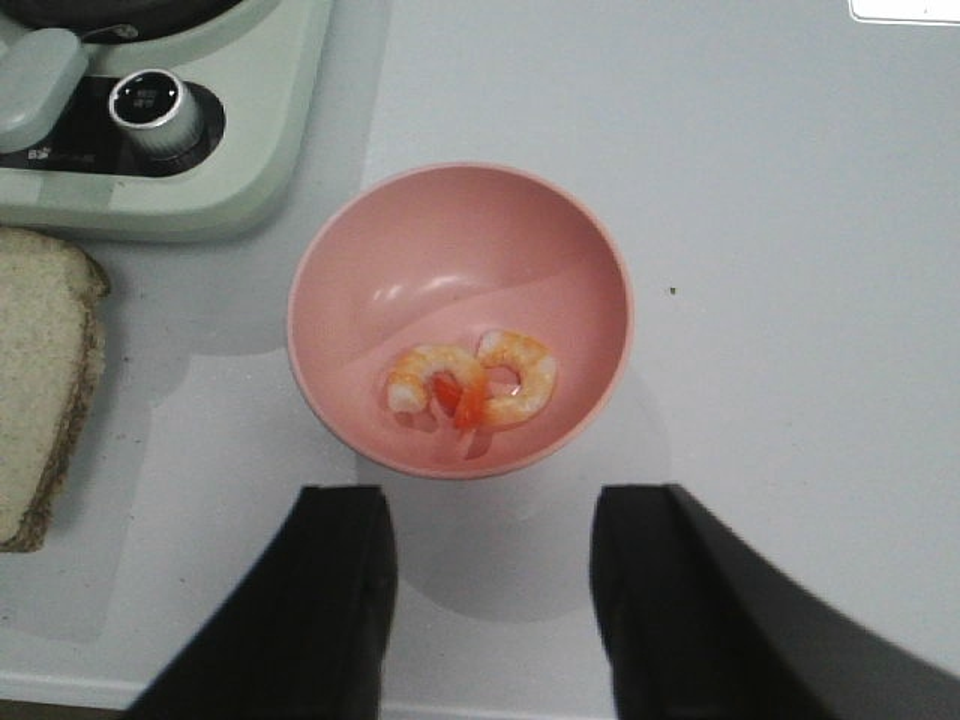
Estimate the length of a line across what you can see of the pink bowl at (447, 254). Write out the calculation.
Physical span ≈ 13.3 cm
Edge pixels: (288, 321), (632, 321)
Apparent span = 632 - 288 = 344 px
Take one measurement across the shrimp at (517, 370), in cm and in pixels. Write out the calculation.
Physical span ≈ 4.1 cm
Edge pixels: (514, 331), (522, 421)
Apparent span = √((522 - 514)² + (421 - 331)²) = 90 px
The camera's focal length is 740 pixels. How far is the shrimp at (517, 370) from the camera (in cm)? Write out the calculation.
Depth = focal length × physical span / apparent span = 740 × 4.1 / 90 = 33.7 cm
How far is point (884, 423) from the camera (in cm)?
32.5
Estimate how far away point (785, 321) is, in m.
0.34
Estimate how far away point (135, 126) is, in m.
0.30
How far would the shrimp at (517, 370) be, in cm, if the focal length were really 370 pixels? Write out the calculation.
Depth = focal length × physical span / apparent span = 370 × 4.1 / 90 = 16.9 cm
